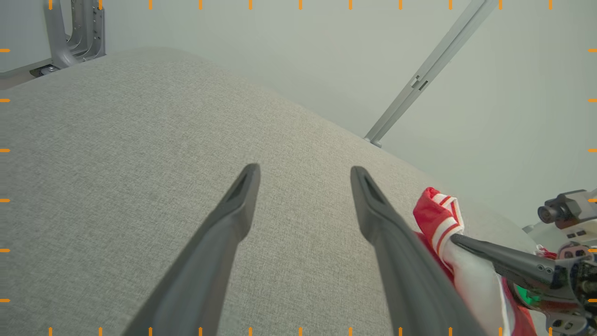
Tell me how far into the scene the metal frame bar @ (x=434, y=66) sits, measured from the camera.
Its depth is about 656 mm.
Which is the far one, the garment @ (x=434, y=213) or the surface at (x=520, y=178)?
I think the surface at (x=520, y=178).
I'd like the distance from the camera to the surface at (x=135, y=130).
Close to 240 mm.
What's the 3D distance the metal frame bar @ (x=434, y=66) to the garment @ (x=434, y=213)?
Just about 588 mm.
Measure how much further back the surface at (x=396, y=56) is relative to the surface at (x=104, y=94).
393 mm more distance.
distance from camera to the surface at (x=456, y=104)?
Close to 720 mm.
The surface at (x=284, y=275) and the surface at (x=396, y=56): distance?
Around 677 mm, point to point.
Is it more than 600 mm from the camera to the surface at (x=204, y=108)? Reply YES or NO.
NO.
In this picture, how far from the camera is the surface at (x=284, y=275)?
Maybe 202 mm.
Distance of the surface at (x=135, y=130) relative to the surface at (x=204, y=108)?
Around 94 mm.
